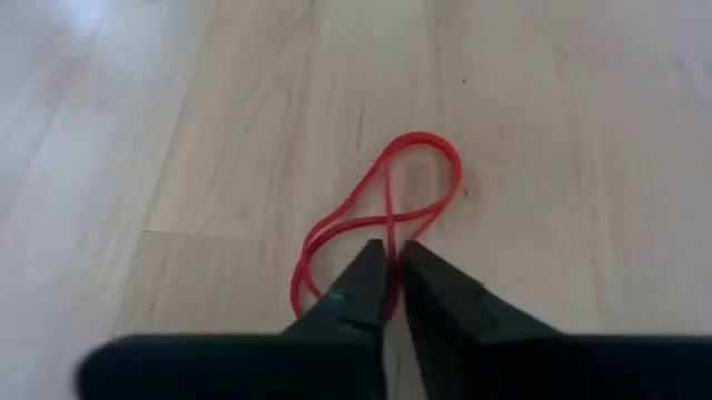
Distance, point [480, 92] to point [243, 306], in centimeters?
10
How far away from the viewer does point [344, 156] sit, in centimeters?
12
I want to know how far point [480, 92] is from the camera. Use centimeters.
13
